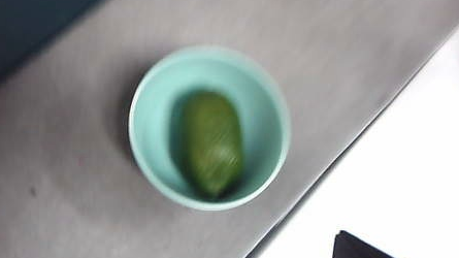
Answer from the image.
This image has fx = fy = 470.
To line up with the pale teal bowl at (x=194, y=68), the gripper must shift right.
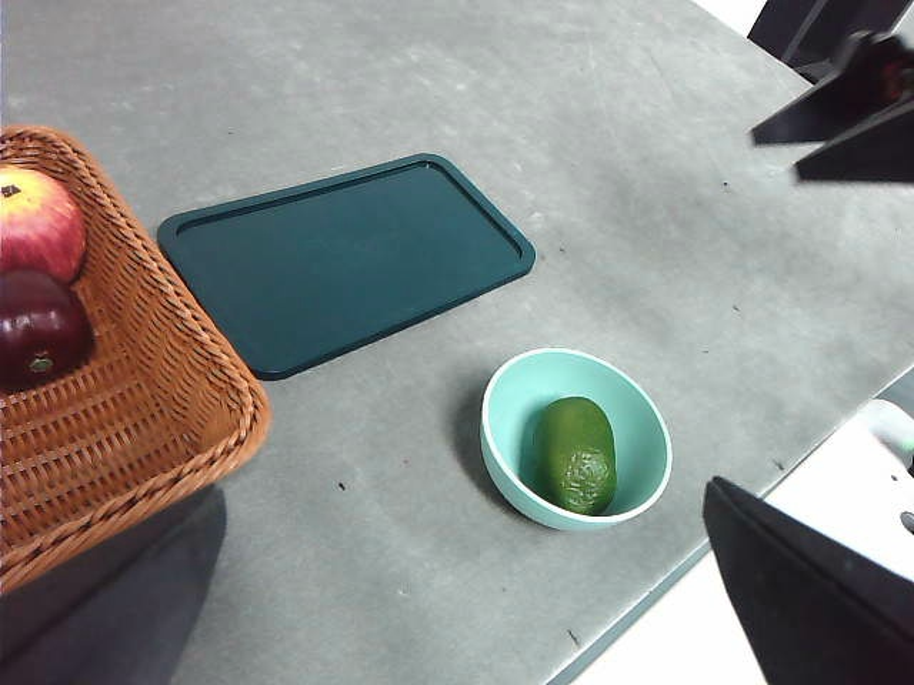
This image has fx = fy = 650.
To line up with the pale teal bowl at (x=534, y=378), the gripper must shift right.
